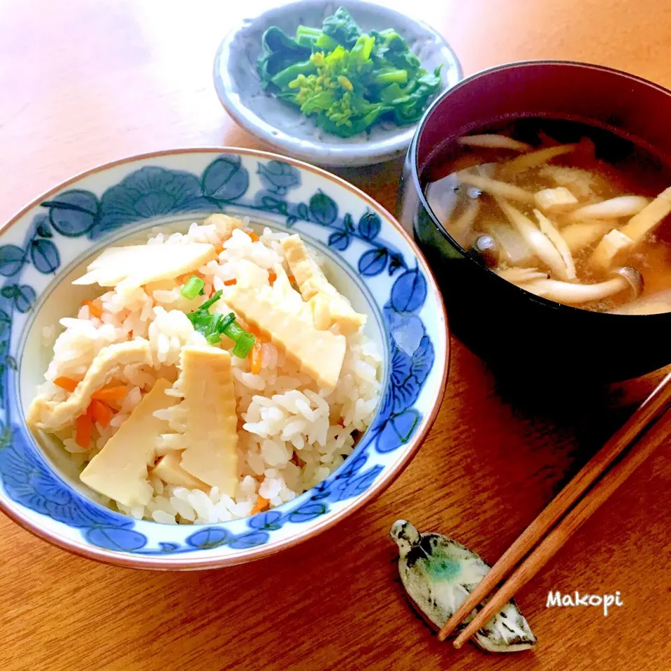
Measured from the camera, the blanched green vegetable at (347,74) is 37.2 cm away.
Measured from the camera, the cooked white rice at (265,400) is 25.4 cm away.
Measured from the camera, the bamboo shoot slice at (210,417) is 24.8 cm away.
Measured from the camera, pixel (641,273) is 27.9 cm away.
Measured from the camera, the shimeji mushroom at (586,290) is 27.1 cm away.
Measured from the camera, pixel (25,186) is 33.5 cm away.
